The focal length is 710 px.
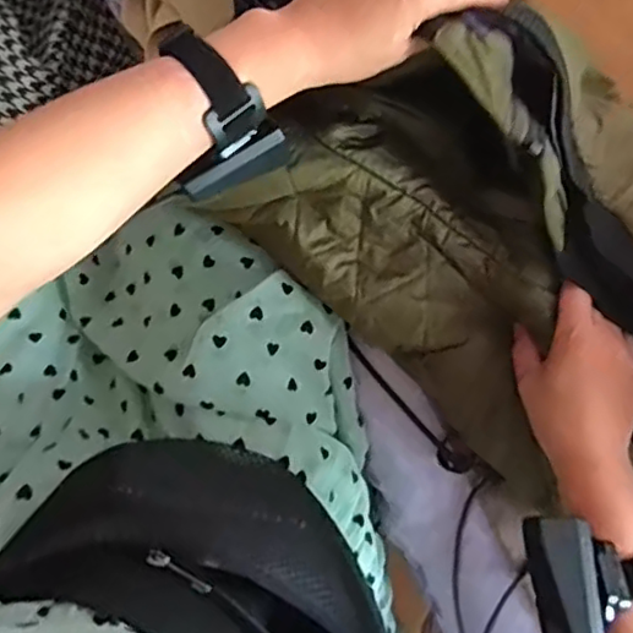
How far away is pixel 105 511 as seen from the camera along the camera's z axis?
1.462ft

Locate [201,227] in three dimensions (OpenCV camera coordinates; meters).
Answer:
(-0.092, -0.074, 0.570)

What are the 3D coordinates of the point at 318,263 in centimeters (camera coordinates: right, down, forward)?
(0.2, -4.0, 51.5)

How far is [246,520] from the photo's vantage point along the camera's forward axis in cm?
46.7

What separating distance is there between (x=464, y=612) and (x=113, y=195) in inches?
16.47

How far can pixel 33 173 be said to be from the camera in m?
0.32

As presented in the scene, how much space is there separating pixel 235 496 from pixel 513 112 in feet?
0.97

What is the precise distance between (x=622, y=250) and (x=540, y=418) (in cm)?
12.7

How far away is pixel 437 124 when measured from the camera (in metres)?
0.53

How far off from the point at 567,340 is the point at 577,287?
0.04 metres

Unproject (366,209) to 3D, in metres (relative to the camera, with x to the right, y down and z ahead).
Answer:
(0.037, -0.079, 0.508)

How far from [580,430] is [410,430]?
16.0 centimetres

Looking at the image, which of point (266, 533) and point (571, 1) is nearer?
point (266, 533)

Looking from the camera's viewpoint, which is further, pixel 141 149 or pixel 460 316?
pixel 460 316

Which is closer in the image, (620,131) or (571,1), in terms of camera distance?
(620,131)

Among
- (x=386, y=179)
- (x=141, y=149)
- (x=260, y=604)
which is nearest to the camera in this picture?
(x=141, y=149)

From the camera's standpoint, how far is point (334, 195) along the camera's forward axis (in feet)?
1.64

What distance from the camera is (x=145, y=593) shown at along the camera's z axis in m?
0.43

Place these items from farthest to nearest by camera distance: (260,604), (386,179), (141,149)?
(386,179) > (260,604) > (141,149)

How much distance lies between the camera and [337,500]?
0.57m

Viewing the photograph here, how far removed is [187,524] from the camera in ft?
1.48

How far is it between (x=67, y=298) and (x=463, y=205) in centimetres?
33.3

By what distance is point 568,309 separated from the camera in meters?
0.49
